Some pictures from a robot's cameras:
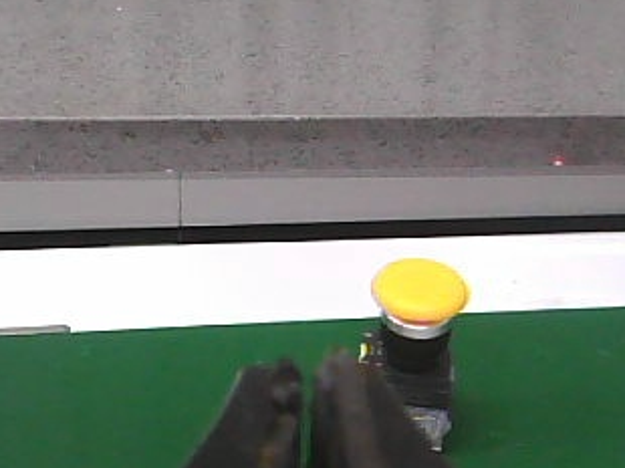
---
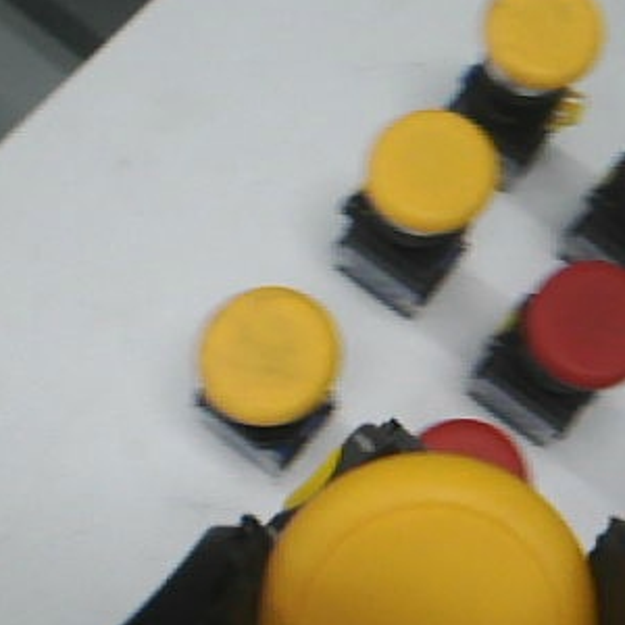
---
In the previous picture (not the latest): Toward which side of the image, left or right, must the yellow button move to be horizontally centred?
left
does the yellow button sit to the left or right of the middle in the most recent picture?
right
